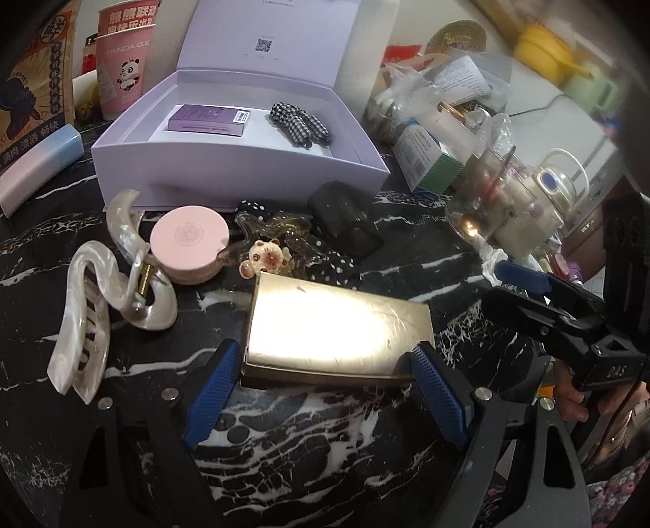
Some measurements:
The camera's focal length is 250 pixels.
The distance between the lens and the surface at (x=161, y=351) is 11 cm.
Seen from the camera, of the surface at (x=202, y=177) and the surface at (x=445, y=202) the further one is the surface at (x=445, y=202).
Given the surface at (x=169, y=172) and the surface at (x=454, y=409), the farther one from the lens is the surface at (x=169, y=172).
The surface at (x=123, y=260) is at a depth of 13 cm.
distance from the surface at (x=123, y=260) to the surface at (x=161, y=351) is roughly 7 cm
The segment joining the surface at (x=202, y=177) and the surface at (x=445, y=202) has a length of 32 cm.
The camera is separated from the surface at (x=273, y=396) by 12 cm.
